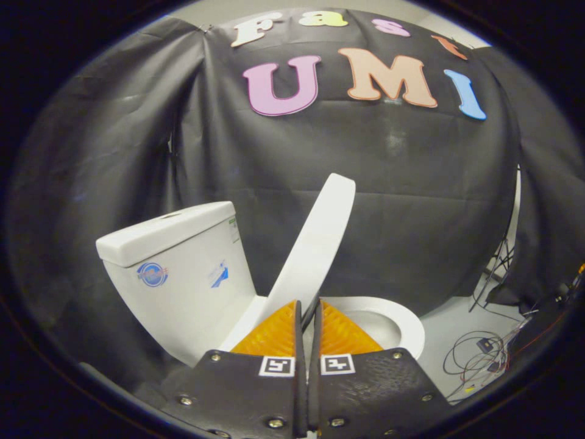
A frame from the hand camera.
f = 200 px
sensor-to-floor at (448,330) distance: 54.3 centimeters
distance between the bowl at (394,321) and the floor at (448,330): 57.1 centimeters
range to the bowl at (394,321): 36.2 centimeters
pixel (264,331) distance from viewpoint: 9.4 centimeters
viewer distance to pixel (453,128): 48.8 centimeters
